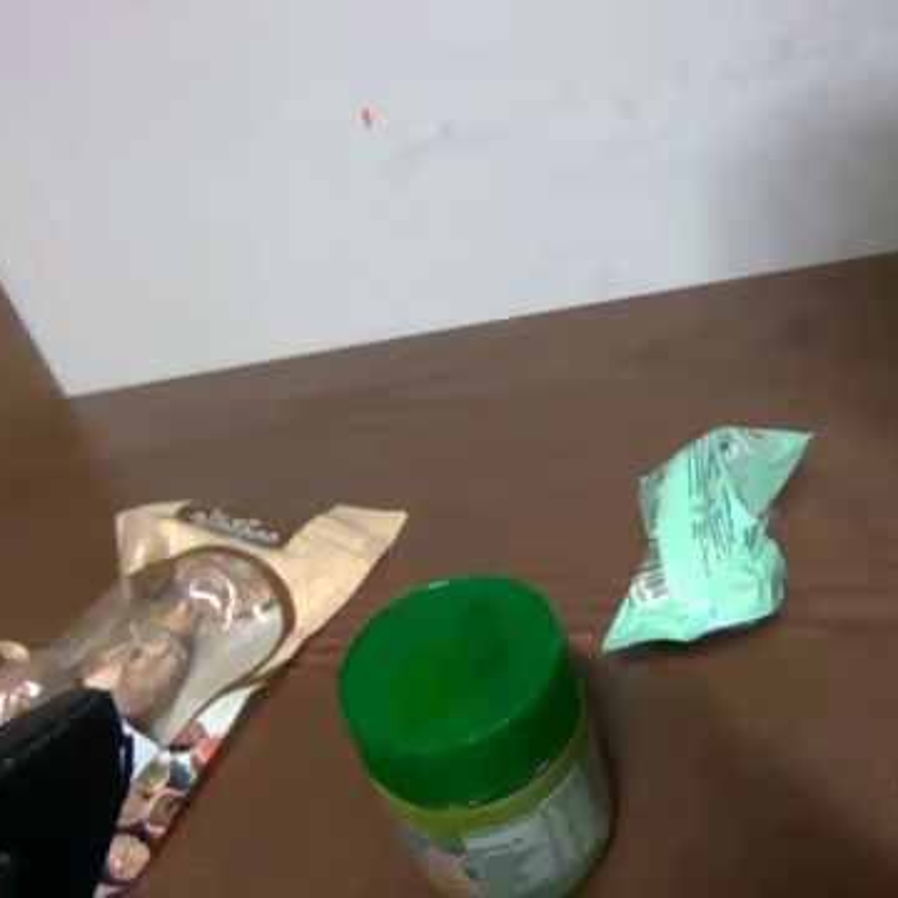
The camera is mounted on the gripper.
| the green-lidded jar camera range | 22.1 centimetres |
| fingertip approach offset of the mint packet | 17.3 centimetres |
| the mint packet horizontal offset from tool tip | right: 7.2 centimetres |
